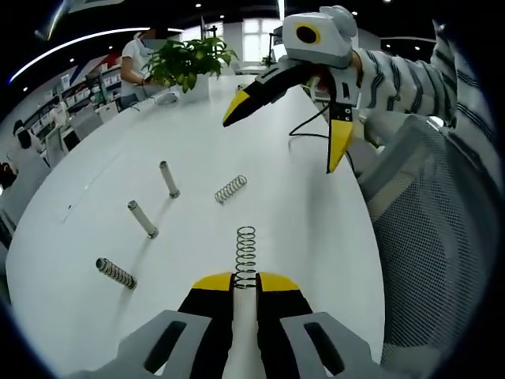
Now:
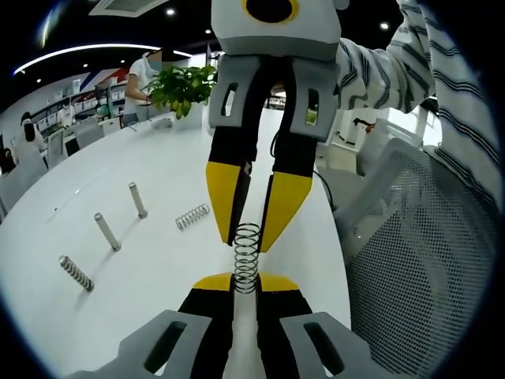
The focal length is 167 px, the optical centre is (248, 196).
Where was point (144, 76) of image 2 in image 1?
[138, 56]
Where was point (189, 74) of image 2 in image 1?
[192, 47]
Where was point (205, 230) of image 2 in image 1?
[246, 202]
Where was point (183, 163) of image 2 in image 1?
[202, 136]
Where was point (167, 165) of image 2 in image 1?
[185, 139]
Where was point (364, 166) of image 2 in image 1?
[373, 134]
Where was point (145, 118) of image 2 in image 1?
[145, 97]
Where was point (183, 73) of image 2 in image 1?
[184, 47]
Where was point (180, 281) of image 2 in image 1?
[233, 257]
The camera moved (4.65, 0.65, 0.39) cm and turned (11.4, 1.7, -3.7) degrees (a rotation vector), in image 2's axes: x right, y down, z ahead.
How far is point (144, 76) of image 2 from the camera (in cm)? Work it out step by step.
In image 1: (138, 56)
Lens distortion: too large to triangulate
Depth by eye ≈ 85.1 cm
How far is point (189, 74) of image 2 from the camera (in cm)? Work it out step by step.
In image 1: (192, 47)
Lens distortion: too large to triangulate
Depth by eye ≈ 54.9 cm
